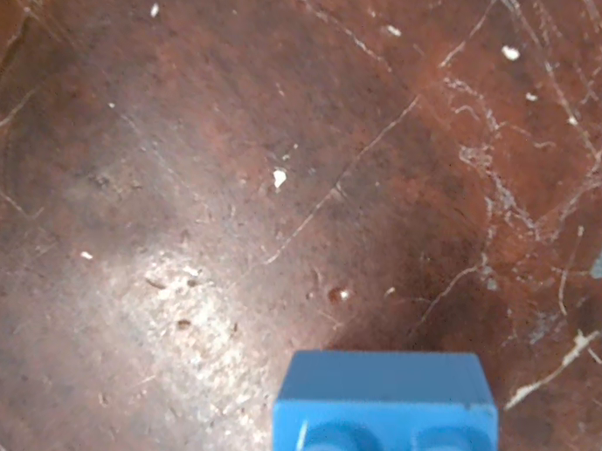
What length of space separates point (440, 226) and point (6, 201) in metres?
0.102

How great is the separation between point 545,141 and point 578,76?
0.015m

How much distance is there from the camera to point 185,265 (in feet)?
0.474

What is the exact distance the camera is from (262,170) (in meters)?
0.138

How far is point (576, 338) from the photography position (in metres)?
0.133

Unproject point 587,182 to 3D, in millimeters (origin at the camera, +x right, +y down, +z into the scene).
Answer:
(66, -9, 127)

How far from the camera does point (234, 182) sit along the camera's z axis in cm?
13.9

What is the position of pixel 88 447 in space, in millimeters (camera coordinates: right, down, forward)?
(-51, 51, 156)

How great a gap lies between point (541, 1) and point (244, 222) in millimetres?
82

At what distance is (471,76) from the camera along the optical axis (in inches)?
5.01

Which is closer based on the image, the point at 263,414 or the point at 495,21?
the point at 495,21

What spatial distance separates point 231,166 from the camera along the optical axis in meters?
0.139

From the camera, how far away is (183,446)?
0.152 meters

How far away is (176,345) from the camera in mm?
148

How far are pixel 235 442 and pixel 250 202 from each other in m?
0.056

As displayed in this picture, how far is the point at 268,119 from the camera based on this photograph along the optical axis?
13.6 cm

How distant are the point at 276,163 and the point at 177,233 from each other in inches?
1.11

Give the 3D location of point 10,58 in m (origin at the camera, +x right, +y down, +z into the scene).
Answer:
(-0.065, -0.036, 0.143)

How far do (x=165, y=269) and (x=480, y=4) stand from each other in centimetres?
9.2
